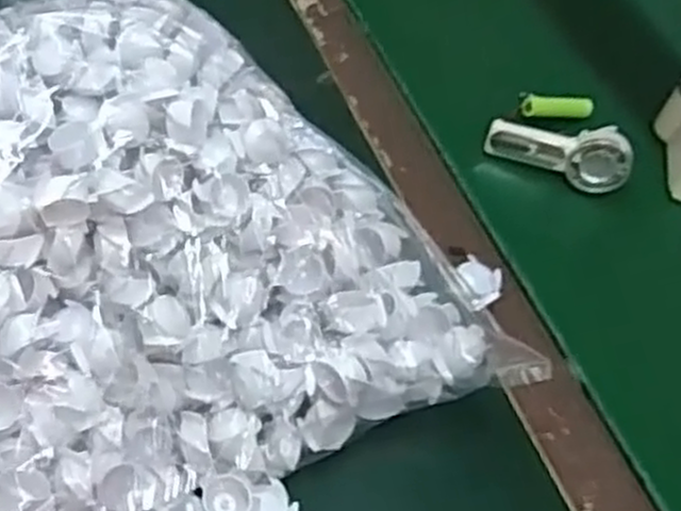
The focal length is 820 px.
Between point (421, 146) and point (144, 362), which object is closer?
point (144, 362)

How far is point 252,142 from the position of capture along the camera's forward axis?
443 millimetres

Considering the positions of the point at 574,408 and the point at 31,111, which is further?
the point at 574,408

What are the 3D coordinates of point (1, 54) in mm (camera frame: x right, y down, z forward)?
(-188, -114, 437)

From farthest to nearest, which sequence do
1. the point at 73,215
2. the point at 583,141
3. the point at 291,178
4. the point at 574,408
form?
the point at 583,141, the point at 574,408, the point at 291,178, the point at 73,215

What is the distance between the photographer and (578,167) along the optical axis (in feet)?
2.043

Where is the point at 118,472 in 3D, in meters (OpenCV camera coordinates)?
(-0.106, 0.105, 0.382)

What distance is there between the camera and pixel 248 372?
42.5cm

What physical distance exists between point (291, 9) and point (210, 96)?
0.794 feet

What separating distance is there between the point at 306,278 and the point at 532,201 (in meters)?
0.261

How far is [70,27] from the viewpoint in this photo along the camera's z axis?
1.498 ft

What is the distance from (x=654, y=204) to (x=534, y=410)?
0.683ft

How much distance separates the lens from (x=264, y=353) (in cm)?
42.7

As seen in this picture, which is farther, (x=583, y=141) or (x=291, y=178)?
(x=583, y=141)

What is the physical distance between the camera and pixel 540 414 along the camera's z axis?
513 millimetres

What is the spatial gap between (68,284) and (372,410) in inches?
7.09

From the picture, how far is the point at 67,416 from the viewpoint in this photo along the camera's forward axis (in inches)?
15.26

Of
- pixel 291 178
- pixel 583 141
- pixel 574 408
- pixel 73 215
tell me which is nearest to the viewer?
pixel 73 215

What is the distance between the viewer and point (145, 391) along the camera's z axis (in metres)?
0.424

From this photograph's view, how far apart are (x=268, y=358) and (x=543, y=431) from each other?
177 millimetres

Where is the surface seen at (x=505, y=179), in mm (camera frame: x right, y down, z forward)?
(115, -55, 653)

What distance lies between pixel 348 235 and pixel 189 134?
105mm

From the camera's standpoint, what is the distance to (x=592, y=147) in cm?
61.9
